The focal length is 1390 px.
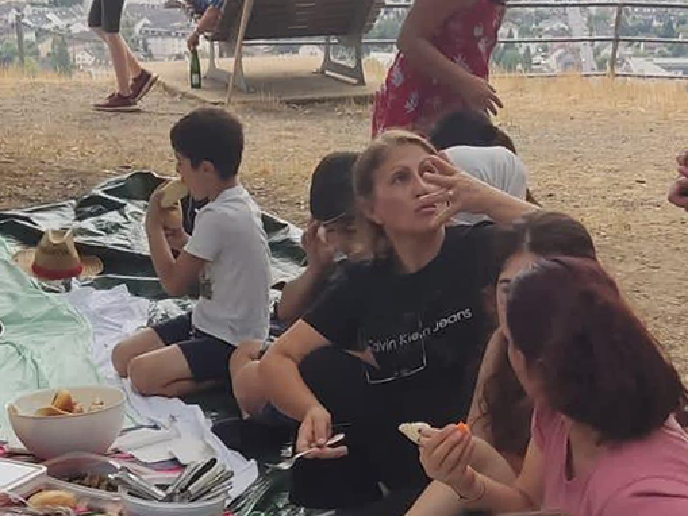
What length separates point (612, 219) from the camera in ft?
23.1

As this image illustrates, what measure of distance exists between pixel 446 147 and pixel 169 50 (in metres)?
9.30

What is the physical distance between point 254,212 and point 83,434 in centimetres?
98

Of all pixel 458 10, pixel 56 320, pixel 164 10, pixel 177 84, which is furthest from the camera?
pixel 164 10

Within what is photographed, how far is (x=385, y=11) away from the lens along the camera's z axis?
10856mm

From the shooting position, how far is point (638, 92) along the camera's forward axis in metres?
11.5

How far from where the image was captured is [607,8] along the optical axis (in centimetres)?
1309

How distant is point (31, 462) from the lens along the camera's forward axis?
3.75 m

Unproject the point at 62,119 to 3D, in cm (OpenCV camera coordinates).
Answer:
(-186, -92, 914)

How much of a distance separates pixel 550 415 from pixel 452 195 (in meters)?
0.88

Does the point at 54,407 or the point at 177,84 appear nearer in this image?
the point at 54,407

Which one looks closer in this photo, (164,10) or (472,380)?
(472,380)

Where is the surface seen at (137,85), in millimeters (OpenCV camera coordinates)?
(-1426, -1188, 9519)

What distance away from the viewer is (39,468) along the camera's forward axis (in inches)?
141

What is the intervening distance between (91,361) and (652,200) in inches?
149

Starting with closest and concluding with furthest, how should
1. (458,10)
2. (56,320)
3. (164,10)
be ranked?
(458,10) → (56,320) → (164,10)

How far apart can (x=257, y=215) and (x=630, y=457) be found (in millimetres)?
2306

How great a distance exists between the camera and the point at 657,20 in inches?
530

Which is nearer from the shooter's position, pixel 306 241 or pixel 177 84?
pixel 306 241

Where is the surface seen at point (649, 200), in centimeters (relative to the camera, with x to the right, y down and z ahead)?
(165, -31, 750)

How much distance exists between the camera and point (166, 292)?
4913 mm

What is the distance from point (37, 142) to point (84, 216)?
6.92ft

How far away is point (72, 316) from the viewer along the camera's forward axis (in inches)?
202
